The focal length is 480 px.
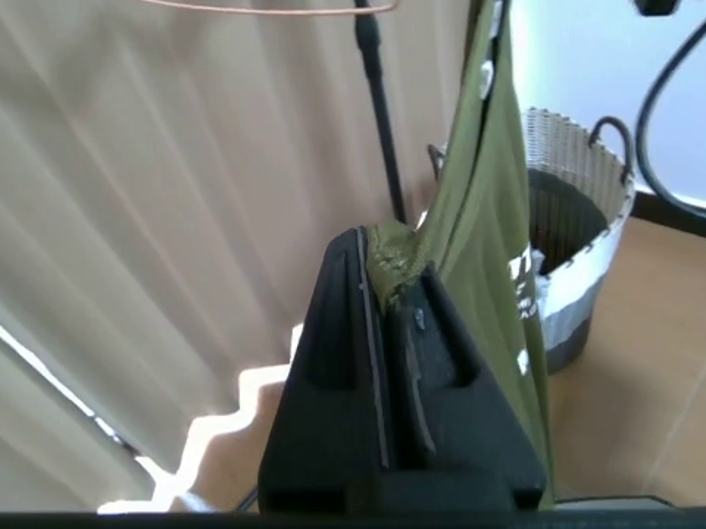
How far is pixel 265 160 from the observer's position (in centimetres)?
95.3

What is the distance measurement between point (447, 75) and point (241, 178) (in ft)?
2.187

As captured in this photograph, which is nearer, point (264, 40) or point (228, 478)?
point (264, 40)

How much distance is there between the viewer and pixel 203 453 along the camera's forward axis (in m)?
1.128

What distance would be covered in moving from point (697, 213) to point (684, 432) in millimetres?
647

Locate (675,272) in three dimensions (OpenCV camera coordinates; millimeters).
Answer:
(845, 21, 1290)

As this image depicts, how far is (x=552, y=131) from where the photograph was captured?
42.34 inches

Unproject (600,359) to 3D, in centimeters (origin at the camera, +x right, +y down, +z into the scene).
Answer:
(57.9, 22.2, 115.0)

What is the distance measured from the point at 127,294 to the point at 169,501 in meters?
0.538

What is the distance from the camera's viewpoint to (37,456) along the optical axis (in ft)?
2.826

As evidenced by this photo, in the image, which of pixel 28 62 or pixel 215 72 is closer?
pixel 28 62

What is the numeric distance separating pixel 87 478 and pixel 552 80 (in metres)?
1.512

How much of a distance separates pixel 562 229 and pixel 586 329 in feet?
0.816

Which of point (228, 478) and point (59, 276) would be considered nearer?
point (59, 276)

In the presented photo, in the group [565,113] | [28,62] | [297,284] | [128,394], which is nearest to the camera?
[28,62]

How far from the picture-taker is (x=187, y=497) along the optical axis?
3.505 feet

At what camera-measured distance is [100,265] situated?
78.5 cm

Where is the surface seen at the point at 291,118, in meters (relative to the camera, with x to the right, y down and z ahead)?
(-0.123, -0.293, 0.956)

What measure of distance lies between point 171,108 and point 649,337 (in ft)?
3.807

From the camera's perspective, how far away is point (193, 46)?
76.1 cm

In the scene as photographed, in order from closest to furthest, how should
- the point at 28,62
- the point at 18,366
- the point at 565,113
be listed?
the point at 28,62 → the point at 18,366 → the point at 565,113

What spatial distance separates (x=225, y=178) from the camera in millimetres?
903

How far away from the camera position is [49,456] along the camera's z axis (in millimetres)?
875
